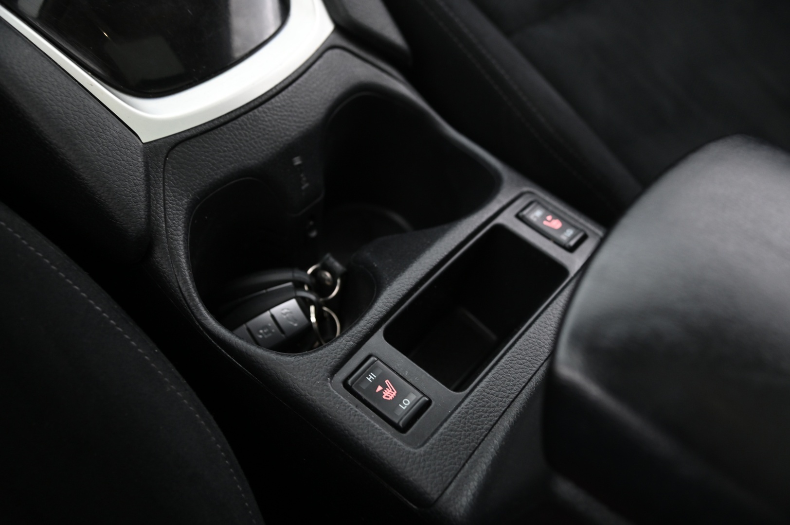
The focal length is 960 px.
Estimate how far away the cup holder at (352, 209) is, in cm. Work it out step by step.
Edges: (216, 320), (428, 124)
Actual size ≈ 16.3 cm
Size in pixels = √((428 − 216)² + (320 − 124)²) = 289 px
Depth = focal length × actual size ÷ size in pixels = 960 × 16.3 ÷ 289 = 54.1 cm
